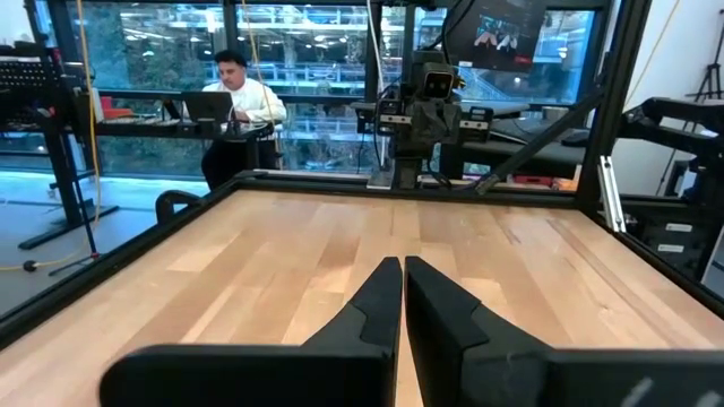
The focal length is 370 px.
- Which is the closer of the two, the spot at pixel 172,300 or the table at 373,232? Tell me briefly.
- The spot at pixel 172,300, it seems.
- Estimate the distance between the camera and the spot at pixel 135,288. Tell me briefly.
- 430 millimetres or so.
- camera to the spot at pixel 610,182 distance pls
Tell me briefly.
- Looks like 667 millimetres.
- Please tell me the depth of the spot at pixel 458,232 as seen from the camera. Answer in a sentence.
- The depth is 623 millimetres.
